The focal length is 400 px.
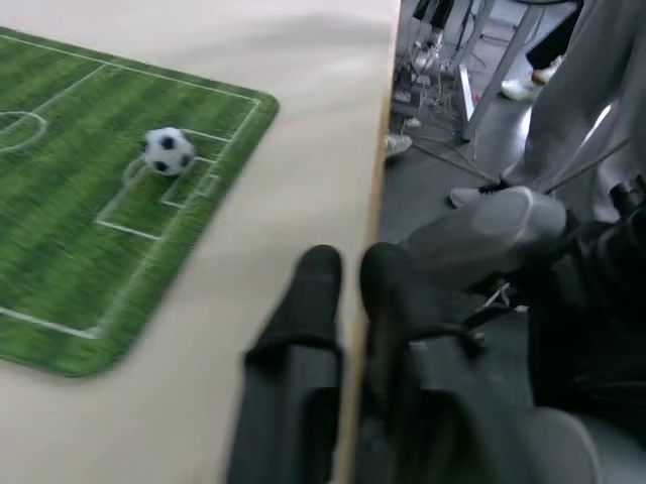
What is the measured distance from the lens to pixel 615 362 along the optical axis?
24.7 cm

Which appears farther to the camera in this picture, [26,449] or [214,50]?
[214,50]

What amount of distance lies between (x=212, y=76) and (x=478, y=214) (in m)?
0.277

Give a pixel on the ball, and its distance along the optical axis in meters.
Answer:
[168,151], 0.187 meters

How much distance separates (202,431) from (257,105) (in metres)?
0.197

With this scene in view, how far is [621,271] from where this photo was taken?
263 mm

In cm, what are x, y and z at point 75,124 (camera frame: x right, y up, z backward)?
(-13.7, 6.6, -21.7)

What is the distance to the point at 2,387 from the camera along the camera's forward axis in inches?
4.78

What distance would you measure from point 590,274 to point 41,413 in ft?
1.069

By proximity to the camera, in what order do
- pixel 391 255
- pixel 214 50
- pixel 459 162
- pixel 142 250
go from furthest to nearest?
pixel 459 162 → pixel 214 50 → pixel 142 250 → pixel 391 255

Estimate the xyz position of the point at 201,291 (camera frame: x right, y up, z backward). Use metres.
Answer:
(-0.047, -0.019, -0.154)

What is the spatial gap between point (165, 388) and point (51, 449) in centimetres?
3.3

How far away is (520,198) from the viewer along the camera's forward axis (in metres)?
0.372

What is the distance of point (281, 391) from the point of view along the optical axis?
68 mm

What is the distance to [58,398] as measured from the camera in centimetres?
12.1

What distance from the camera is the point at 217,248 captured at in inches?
6.66

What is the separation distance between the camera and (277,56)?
311mm

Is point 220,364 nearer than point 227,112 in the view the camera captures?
Yes
